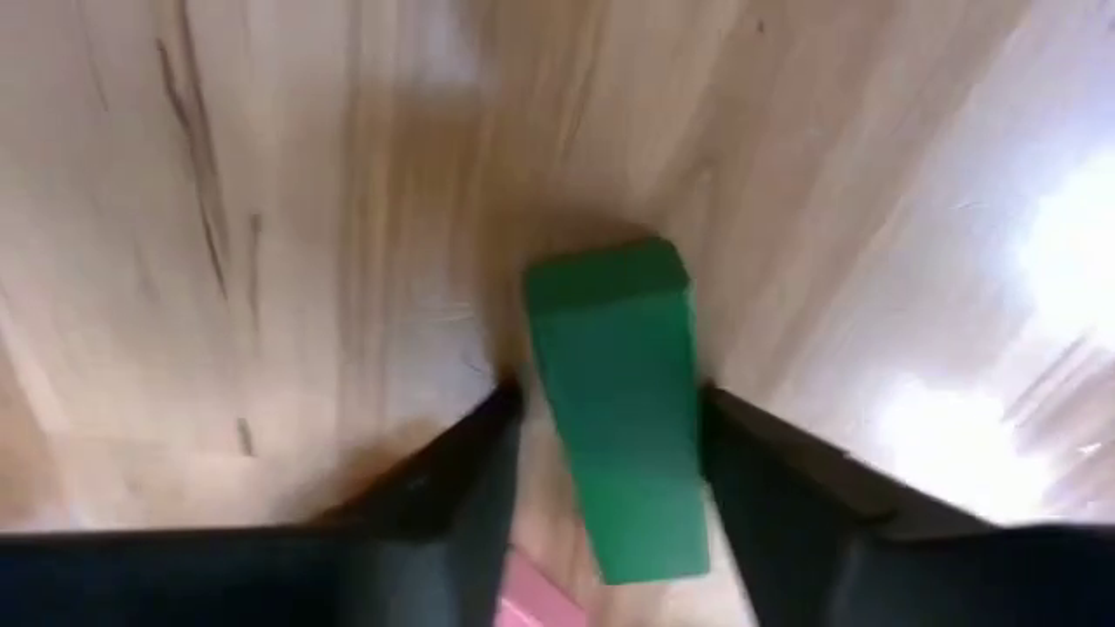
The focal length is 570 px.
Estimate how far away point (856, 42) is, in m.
0.071
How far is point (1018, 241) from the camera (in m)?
0.089
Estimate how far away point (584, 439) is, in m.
0.093
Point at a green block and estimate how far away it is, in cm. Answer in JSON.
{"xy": [605, 295], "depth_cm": 7.8}
